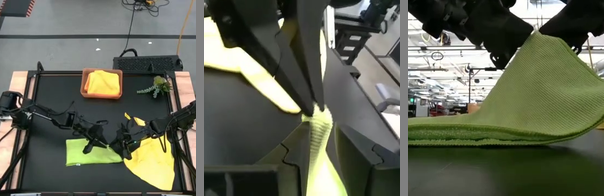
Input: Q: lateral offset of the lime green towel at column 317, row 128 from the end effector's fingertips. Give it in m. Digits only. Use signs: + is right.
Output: -0.003
